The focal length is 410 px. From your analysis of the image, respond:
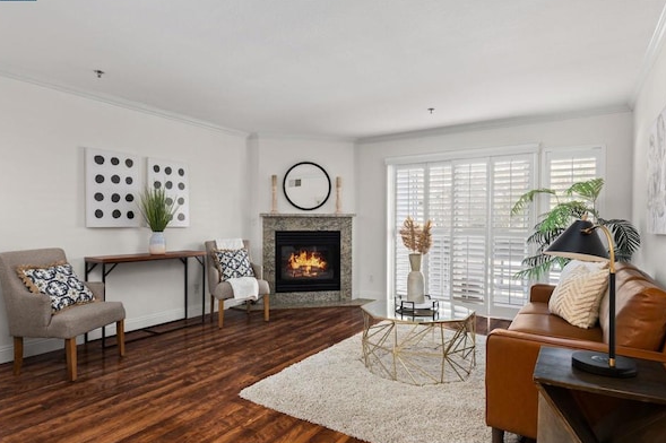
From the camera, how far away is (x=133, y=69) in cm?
340

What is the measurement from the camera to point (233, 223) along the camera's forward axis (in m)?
5.71

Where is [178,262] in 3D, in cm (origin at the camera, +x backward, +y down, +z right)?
(-496, 50, -189)

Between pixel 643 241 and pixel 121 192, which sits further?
pixel 121 192

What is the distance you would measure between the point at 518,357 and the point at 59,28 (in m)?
3.39

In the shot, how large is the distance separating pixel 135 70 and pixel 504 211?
4339mm

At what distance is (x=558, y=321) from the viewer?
2.83 metres

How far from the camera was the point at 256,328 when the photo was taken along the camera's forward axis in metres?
4.61

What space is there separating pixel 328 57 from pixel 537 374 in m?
2.54

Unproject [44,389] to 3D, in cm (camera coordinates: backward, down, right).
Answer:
(-291, 121, -208)

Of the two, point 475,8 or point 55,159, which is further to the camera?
point 55,159

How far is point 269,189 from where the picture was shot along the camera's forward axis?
5.91 metres

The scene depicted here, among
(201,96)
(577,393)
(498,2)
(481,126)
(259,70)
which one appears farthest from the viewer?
(481,126)

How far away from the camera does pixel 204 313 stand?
493 centimetres

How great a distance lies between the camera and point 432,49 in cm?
299

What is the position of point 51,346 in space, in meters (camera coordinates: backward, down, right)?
(-3.76, 1.16, -2.62)

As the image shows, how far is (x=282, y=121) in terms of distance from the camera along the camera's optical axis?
5175mm

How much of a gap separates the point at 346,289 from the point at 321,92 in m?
3.12

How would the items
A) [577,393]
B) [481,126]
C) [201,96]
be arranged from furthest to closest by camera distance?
1. [481,126]
2. [201,96]
3. [577,393]

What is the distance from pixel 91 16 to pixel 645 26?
11.5 ft

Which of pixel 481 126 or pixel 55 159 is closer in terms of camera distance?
pixel 55 159

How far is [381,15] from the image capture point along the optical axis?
250 centimetres

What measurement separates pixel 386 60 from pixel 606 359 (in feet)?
8.11
